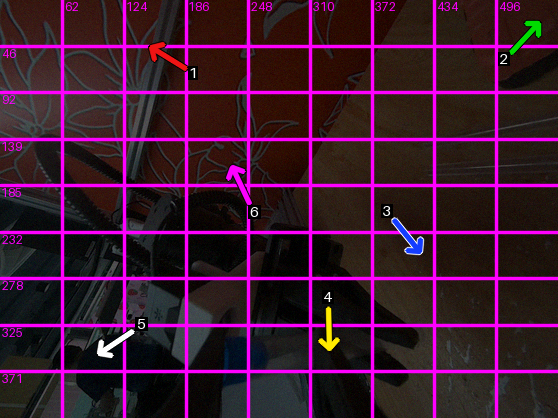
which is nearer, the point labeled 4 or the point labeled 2 the point labeled 4
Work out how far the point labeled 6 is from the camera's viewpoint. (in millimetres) 668mm
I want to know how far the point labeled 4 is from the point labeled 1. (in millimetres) 604mm
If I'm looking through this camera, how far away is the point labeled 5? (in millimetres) 1754mm
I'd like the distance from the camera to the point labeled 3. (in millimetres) 282mm
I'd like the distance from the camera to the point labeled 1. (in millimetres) 475mm
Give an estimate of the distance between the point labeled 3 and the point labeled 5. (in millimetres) 2336mm
